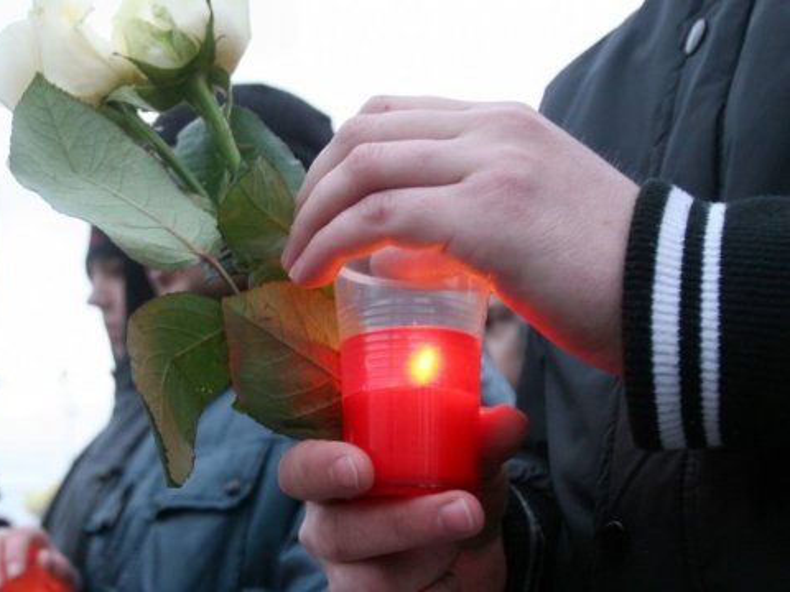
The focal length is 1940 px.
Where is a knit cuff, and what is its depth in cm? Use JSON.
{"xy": [672, 319], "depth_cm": 81.4}
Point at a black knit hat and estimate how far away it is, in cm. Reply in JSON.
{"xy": [272, 114], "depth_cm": 159.7}
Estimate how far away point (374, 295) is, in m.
0.85
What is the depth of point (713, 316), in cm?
81.4
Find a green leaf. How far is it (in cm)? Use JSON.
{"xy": [106, 180], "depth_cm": 89.0}
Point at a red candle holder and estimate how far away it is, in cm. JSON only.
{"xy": [412, 375], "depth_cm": 83.9}
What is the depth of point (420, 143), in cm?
82.3
